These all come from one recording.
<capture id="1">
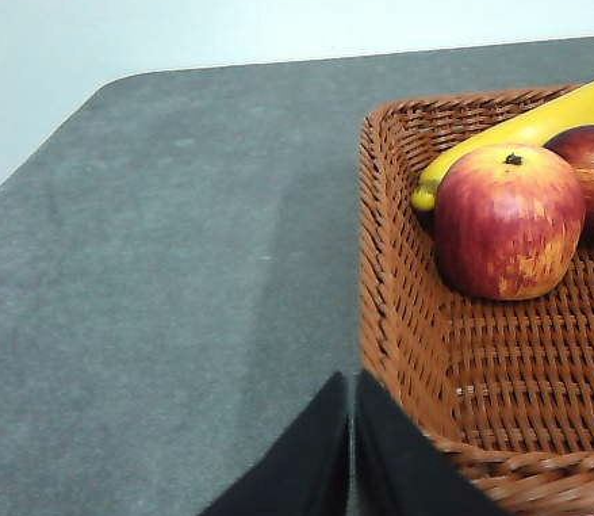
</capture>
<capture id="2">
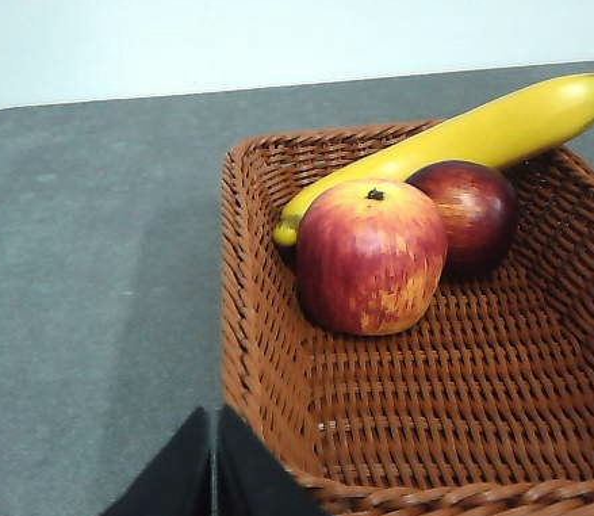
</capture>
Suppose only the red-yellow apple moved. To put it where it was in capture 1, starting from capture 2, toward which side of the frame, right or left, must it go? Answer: Right.
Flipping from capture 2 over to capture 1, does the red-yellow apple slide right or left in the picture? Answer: Right.
